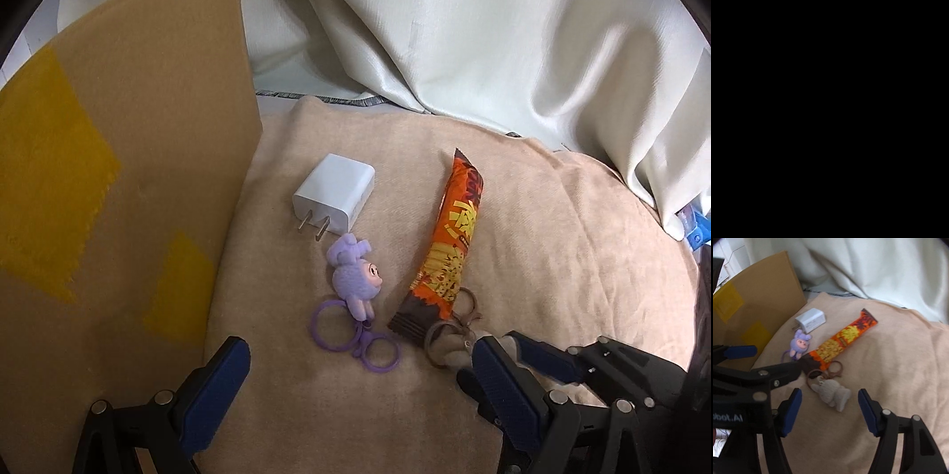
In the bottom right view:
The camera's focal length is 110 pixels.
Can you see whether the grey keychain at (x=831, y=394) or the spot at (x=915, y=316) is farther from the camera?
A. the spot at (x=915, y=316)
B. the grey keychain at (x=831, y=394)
A.

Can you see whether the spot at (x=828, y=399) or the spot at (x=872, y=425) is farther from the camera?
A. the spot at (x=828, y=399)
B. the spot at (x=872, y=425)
A.

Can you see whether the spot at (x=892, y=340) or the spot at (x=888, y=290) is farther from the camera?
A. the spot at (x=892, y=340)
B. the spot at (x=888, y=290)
B.

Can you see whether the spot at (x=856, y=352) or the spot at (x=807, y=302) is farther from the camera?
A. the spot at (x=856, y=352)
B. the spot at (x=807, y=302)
B.

